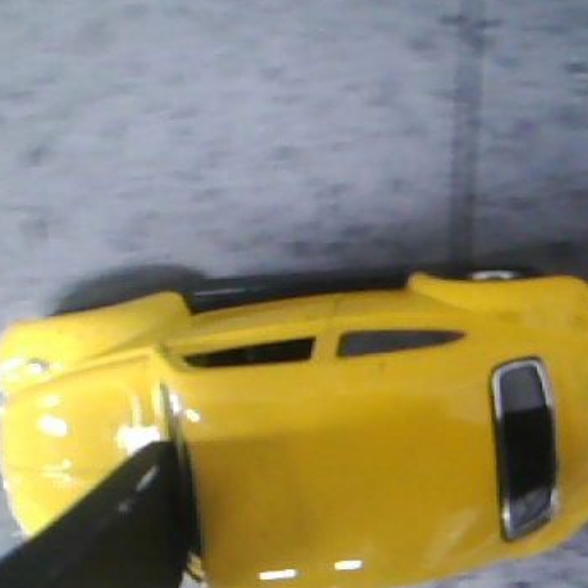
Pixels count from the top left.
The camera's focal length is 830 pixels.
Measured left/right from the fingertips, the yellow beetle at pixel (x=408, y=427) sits 3 millimetres left.
